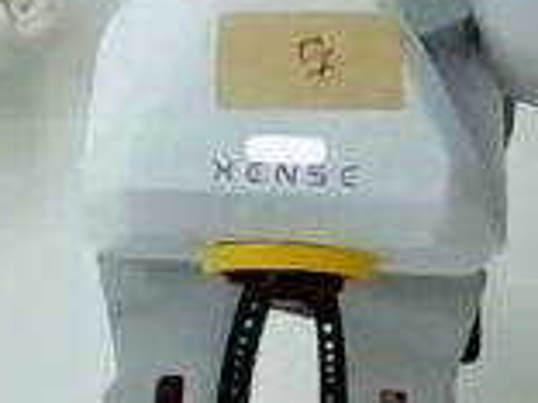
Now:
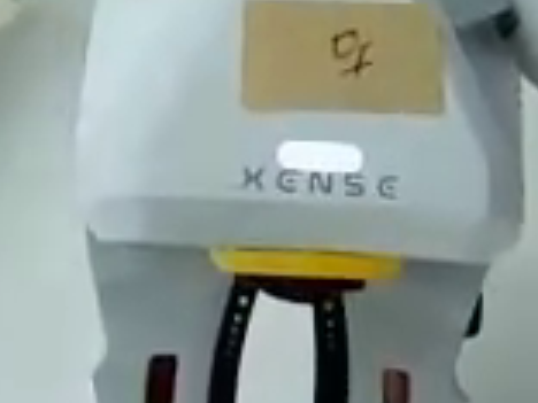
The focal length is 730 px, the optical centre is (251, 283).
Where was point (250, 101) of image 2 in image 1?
moved
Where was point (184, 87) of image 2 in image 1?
moved
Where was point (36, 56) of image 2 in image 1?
[70, 66]
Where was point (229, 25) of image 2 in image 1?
moved
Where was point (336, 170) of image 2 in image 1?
moved
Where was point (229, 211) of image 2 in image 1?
moved
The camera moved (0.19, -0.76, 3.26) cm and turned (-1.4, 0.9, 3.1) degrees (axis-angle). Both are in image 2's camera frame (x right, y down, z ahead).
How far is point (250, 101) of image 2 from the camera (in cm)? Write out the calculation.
Match in image 1: it moved, so can't triangulate
Estimated depth ≈ 8.9 cm
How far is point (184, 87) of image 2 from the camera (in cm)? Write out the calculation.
Match in image 1: it moved, so can't triangulate
Estimated depth ≈ 9.0 cm
